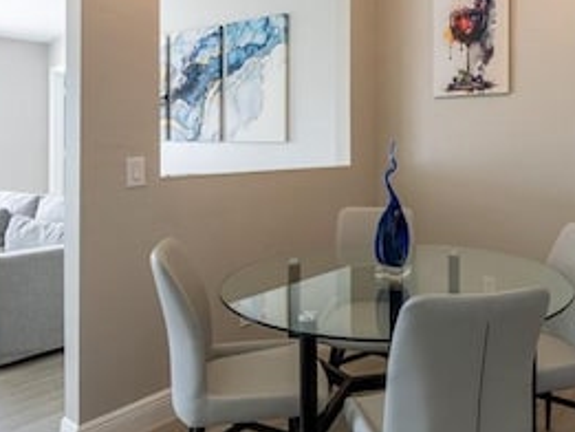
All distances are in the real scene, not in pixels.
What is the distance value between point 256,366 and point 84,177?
3.23ft

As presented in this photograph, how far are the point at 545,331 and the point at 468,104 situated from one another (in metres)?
1.45

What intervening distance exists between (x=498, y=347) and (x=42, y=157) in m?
6.98

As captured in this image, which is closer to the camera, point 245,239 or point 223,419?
point 223,419

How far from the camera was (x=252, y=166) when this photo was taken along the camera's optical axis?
4.45 meters

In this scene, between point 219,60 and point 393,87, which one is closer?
point 393,87

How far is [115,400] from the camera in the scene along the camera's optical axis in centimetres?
261

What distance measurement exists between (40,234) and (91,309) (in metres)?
2.14

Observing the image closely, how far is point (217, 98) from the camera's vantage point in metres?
4.64

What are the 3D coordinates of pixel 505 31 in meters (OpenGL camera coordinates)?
(1.21, 1.02, -2.90)

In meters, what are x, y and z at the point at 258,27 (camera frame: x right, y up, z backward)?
(-0.19, 1.42, -4.23)

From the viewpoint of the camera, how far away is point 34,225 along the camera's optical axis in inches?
177

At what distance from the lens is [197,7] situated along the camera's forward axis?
189 inches

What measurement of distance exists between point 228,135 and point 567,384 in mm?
3251

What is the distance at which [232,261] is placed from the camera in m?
2.95

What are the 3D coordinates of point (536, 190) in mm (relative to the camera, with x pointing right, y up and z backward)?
(1365, 137, -2947)

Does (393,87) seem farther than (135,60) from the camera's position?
Yes

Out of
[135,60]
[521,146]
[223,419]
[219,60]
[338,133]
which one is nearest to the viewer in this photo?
[223,419]

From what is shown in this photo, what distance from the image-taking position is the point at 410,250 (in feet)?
7.54

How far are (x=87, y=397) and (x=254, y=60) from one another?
2.61 meters

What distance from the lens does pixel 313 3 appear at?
12.7 ft

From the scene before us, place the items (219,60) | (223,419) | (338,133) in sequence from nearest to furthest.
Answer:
(223,419)
(338,133)
(219,60)

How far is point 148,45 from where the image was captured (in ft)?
8.17
